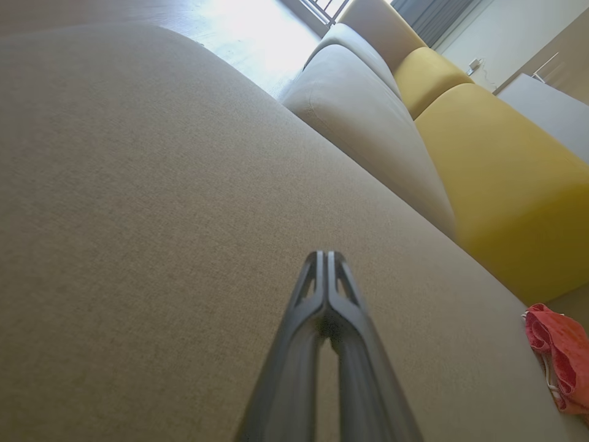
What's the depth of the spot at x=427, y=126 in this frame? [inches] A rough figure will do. 57
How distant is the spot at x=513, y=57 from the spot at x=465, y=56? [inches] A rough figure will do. 25
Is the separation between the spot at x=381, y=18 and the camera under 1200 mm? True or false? False.
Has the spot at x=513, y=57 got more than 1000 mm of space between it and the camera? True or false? True.
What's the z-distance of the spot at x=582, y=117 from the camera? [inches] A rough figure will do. 42
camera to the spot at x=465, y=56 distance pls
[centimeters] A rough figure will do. 226
